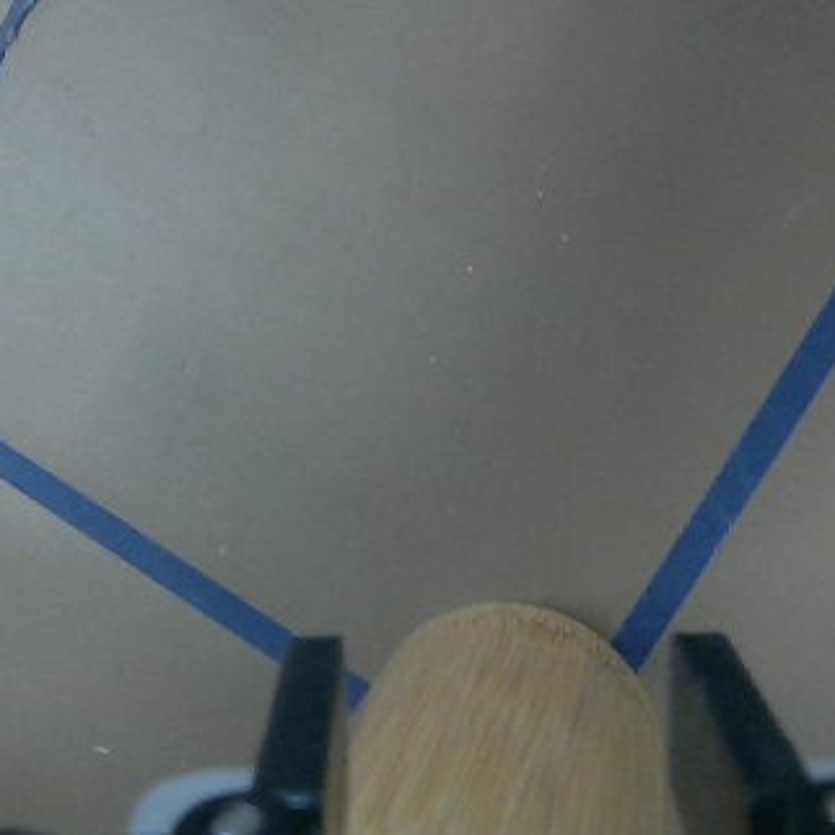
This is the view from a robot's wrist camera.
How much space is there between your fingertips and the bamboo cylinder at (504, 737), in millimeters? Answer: 93
